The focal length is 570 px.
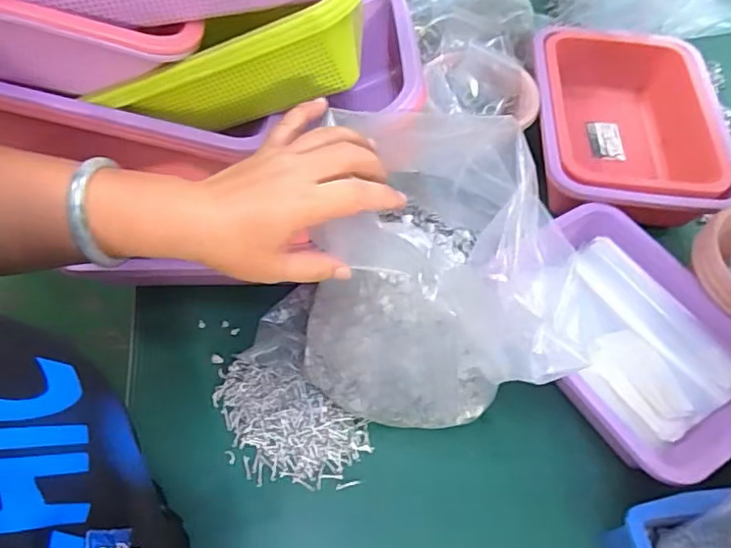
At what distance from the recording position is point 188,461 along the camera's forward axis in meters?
0.533

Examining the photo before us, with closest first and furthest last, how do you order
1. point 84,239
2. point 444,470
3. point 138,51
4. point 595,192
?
point 84,239 < point 138,51 < point 444,470 < point 595,192

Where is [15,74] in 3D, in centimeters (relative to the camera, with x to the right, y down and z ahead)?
(-24.8, -14.2, 38.4)

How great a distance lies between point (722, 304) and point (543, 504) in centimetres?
27.4

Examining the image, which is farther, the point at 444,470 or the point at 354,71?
the point at 444,470

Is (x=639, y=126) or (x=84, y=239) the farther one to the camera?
(x=639, y=126)

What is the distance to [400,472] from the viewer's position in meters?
0.557

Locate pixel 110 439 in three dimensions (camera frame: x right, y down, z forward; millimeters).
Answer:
(-107, 69, 232)

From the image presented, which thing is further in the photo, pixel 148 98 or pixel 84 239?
pixel 148 98

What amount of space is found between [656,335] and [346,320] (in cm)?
34.0

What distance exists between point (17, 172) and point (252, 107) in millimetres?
180

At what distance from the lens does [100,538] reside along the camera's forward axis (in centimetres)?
21.7

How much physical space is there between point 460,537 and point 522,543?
2.26 inches

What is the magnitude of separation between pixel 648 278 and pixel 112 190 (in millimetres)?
558

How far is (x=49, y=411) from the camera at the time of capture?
211 mm

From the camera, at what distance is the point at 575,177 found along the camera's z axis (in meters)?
0.664

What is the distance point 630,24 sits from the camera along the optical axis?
2.864 feet

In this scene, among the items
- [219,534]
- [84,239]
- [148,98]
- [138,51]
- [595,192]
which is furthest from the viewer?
[595,192]

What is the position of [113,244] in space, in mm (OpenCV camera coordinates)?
(-151, -18, 331)

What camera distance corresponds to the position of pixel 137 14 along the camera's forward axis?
14.57 inches

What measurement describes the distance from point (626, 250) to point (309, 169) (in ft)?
1.475

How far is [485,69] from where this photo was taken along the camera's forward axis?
745mm

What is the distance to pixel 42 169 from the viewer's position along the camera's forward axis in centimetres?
32.5
